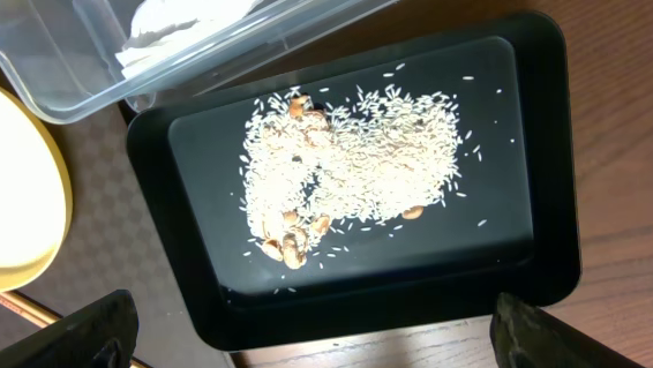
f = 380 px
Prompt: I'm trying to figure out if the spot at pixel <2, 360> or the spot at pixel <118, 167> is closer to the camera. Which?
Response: the spot at pixel <2, 360>

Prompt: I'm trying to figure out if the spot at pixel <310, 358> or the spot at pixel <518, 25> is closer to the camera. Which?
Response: the spot at pixel <518, 25>

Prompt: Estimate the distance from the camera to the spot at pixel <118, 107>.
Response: 273 mm

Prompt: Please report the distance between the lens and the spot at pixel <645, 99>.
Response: 254 mm

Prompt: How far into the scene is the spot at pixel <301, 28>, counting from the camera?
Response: 248 mm

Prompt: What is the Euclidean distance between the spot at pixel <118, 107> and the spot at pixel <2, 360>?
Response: 254 mm

